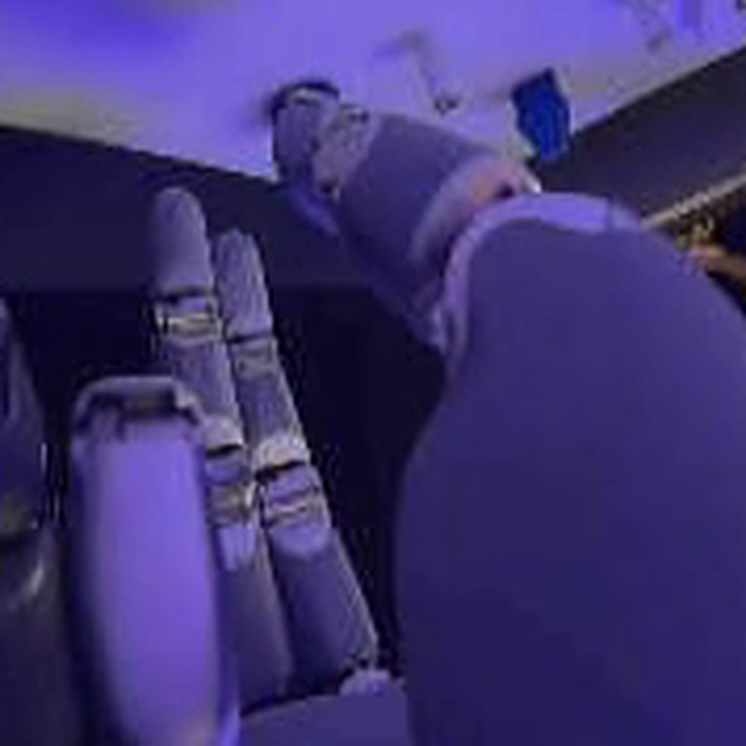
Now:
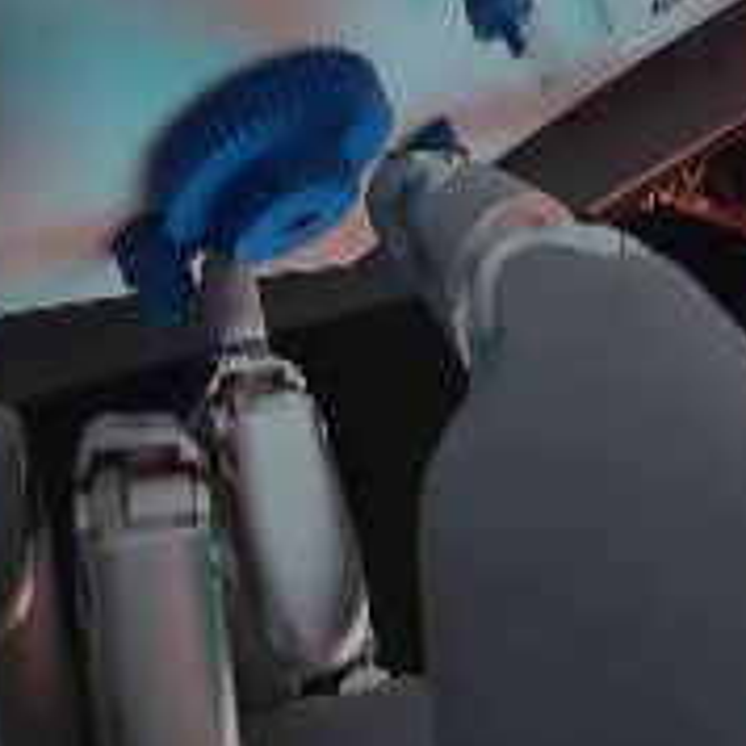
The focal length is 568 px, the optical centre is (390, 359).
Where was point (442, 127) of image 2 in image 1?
[545, 82]
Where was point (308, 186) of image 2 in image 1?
moved
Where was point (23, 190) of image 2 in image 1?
[241, 10]
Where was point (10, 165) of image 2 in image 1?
out of view
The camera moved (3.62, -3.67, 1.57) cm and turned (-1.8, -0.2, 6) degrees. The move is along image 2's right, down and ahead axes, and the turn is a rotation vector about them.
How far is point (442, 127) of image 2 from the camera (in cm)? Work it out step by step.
In image 1: (545, 82)
Lens distortion: too large to triangulate
Estimated depth ≈ 18.8 cm
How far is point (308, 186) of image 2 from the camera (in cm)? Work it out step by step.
In image 1: it moved, so can't triangulate
Estimated depth ≈ 12.5 cm
